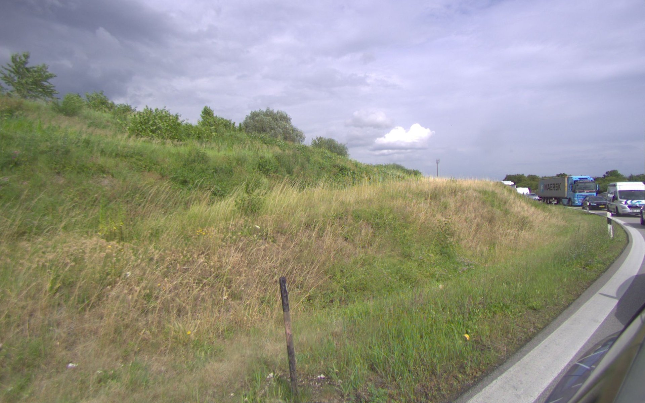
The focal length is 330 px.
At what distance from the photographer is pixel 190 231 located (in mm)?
6223

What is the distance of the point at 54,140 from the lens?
9.42 meters

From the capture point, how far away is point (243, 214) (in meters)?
7.70

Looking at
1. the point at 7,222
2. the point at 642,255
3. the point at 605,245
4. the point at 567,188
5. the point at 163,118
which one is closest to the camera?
the point at 7,222

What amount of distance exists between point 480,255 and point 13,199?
12.1 m

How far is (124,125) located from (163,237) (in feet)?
43.0

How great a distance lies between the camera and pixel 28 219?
6738 mm

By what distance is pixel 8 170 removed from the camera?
333 inches

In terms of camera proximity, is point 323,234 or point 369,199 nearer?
point 323,234

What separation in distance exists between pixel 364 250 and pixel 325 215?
1.32 meters

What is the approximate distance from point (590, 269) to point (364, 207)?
5272 millimetres

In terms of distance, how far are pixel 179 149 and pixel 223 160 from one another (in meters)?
1.99

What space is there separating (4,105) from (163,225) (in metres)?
12.2

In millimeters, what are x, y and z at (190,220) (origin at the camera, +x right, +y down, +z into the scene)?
(-2775, 485, 7253)

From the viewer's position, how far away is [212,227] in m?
6.22

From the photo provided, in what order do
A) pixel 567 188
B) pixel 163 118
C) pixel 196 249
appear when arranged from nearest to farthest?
pixel 196 249 → pixel 163 118 → pixel 567 188

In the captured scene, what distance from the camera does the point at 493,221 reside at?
14.5m

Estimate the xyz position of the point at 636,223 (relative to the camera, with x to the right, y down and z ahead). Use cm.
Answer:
(1790, 138, 1875)

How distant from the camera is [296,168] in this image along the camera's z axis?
18.5 m

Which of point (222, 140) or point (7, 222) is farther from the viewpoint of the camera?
point (222, 140)

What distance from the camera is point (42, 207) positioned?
7.45m

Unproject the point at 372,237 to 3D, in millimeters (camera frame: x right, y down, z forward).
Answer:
(1342, 953, 8186)

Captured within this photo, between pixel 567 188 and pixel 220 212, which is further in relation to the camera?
pixel 567 188
